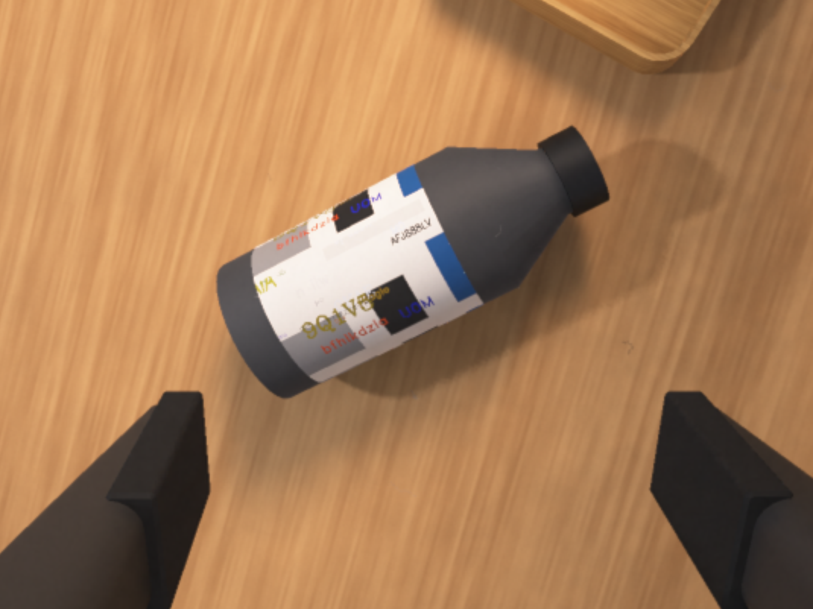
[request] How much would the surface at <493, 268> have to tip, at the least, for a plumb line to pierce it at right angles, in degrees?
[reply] 39
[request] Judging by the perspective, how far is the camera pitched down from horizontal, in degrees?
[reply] 81
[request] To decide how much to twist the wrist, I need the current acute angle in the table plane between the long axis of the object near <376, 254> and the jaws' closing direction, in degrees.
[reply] 27
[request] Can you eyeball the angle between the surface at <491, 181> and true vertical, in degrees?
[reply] 55
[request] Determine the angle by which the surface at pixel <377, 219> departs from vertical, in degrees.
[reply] 60
